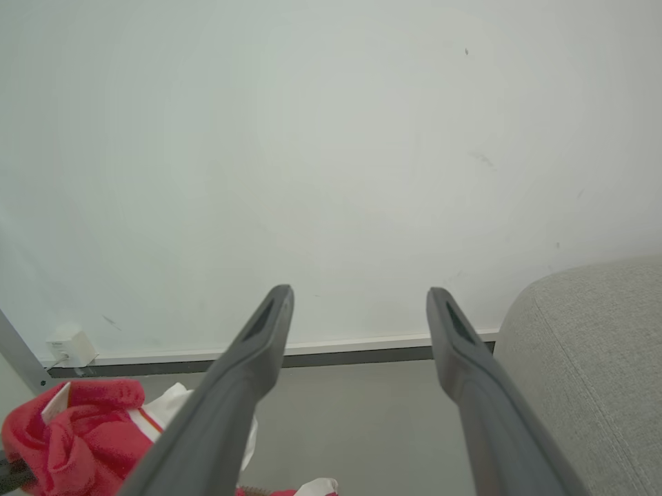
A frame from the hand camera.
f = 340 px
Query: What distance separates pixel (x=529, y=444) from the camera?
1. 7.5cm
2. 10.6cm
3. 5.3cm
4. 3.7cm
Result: 3.
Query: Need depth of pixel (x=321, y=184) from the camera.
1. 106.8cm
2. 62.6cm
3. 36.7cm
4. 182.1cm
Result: 2.
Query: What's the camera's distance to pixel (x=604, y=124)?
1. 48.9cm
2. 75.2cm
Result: 1.
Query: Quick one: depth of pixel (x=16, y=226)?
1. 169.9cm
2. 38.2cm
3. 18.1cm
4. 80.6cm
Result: 4.
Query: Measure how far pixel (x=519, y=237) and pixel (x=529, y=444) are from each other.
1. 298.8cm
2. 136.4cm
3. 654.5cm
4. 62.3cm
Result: 4.
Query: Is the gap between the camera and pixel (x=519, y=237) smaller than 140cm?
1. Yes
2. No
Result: 1.
